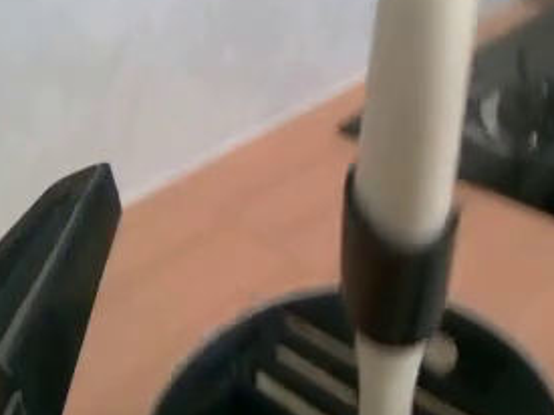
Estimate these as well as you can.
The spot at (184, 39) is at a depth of 71 cm.
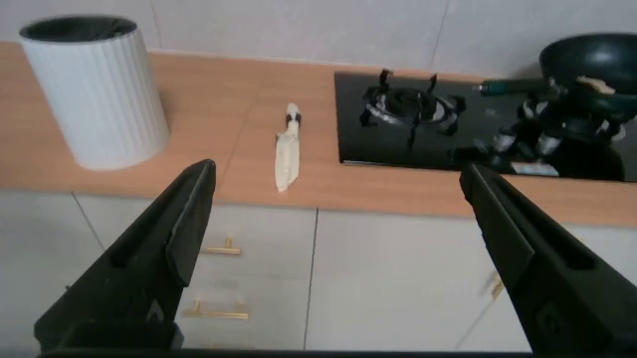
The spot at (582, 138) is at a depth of 66 cm.
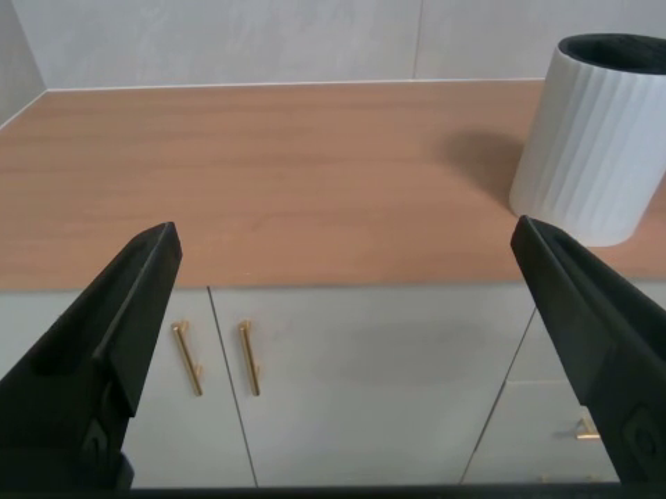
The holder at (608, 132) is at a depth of 46 cm.
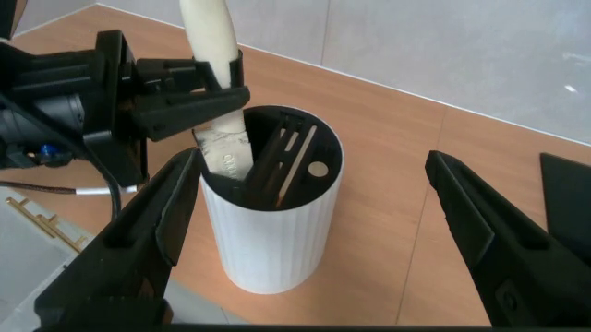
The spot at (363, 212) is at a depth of 50 cm.
